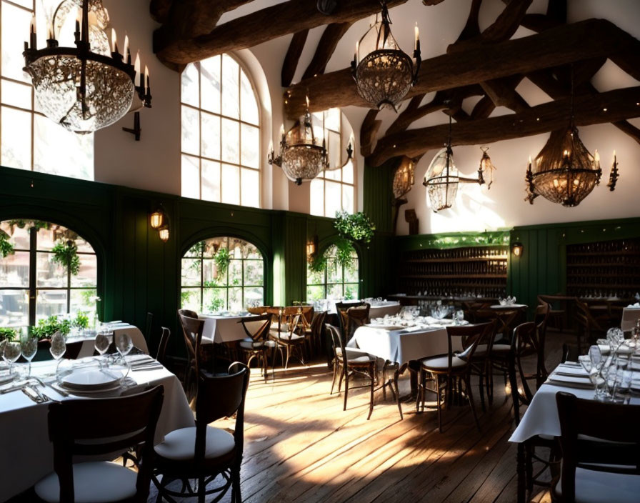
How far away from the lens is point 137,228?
6.65 metres

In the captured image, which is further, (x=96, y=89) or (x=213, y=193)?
(x=213, y=193)

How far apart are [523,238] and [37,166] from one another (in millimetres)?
10425

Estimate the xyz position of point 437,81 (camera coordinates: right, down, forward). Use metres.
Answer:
(1.95, -2.81, 7.55)

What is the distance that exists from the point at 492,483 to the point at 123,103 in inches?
145

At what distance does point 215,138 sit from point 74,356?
215 inches

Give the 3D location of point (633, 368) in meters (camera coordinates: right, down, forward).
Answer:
(2.22, 0.82, 3.22)

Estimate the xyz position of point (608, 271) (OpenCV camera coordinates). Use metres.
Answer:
(6.71, 0.47, 10.62)

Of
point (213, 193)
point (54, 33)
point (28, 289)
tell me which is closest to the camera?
point (54, 33)

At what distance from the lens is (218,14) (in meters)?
6.12

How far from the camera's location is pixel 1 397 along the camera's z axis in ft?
7.74

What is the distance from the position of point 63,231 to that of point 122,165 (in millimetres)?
1254

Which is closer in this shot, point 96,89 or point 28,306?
point 96,89

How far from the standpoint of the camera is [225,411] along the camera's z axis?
2.45m

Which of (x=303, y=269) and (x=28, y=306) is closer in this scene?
(x=28, y=306)

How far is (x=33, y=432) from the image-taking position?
2.20 m

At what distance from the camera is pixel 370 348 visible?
5543 millimetres

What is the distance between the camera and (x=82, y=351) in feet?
16.2

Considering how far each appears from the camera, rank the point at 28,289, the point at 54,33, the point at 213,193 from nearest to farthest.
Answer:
the point at 54,33
the point at 28,289
the point at 213,193

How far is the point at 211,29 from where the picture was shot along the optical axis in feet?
21.0

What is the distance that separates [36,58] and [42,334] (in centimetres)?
380

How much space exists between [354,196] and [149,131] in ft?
18.9

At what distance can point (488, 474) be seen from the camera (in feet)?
11.3
